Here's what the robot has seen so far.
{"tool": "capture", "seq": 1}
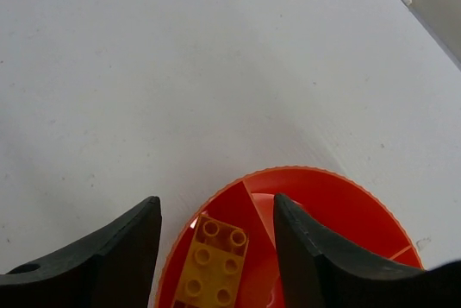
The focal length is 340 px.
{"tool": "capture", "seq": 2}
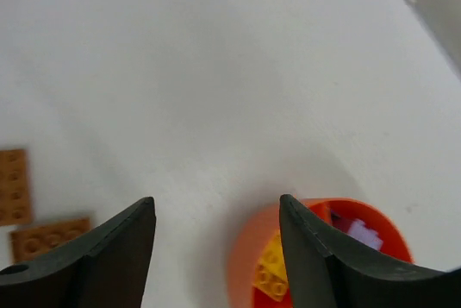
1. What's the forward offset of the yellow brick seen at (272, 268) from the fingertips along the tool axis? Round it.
Still 2 cm.
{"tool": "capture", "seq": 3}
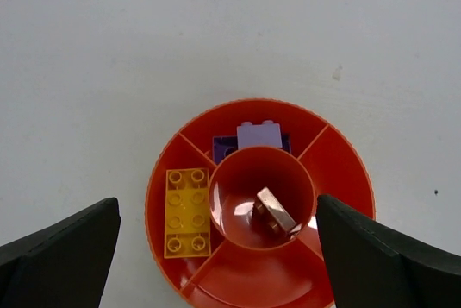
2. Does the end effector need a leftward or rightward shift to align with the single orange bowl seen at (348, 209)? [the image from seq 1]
The answer is right.
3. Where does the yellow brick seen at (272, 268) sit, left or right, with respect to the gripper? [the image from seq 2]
Right.
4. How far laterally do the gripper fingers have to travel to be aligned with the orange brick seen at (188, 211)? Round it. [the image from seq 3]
2 cm to the left.
